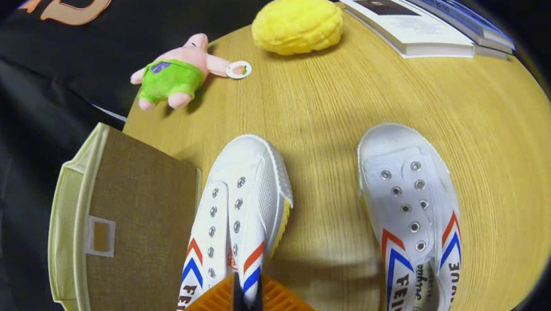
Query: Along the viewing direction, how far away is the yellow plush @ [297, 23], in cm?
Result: Close to 26.0 cm.
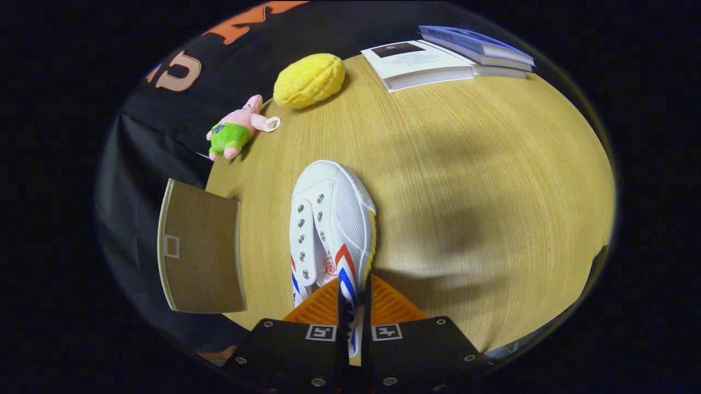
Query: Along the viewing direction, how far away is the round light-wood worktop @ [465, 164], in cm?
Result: Close to 15.4 cm.
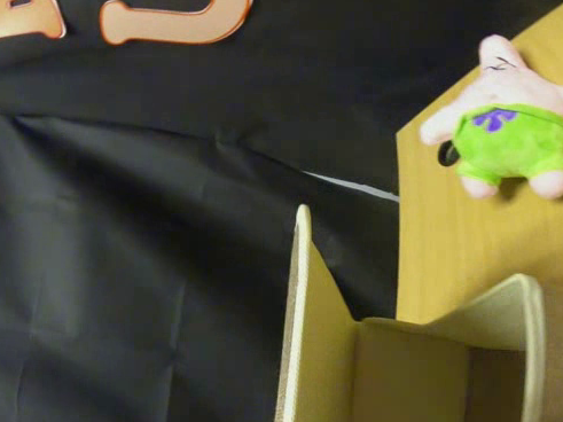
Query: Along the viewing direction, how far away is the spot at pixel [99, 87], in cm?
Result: Close to 84.5 cm.
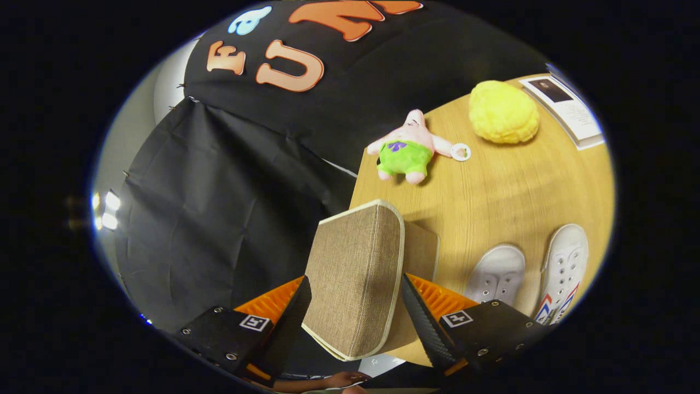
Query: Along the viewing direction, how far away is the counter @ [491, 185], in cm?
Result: Close to 26.8 cm.
